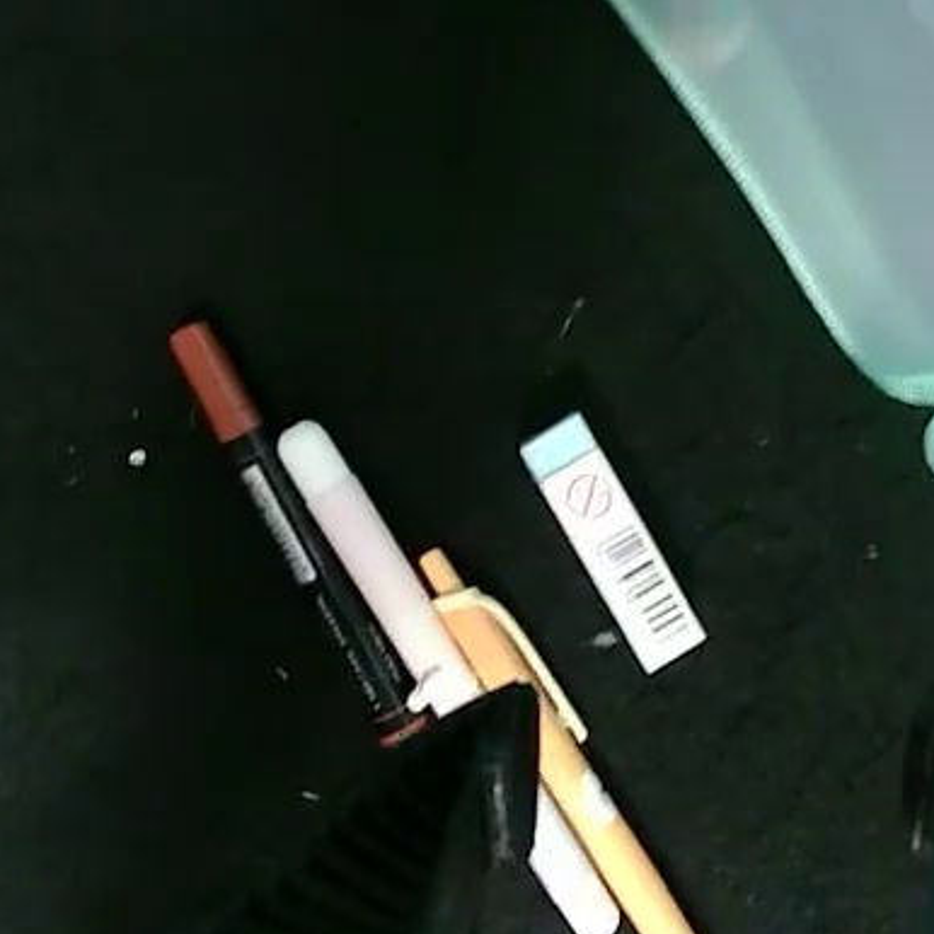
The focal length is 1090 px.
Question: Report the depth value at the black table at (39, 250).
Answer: Roughly 24 centimetres from the viewpoint.

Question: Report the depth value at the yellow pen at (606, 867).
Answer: Roughly 27 centimetres from the viewpoint.

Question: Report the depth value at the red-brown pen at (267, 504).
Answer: Roughly 25 centimetres from the viewpoint.

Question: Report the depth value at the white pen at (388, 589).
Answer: Roughly 25 centimetres from the viewpoint.

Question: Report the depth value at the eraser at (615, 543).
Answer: Roughly 26 centimetres from the viewpoint.

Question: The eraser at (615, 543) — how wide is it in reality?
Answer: Close to 2 centimetres.

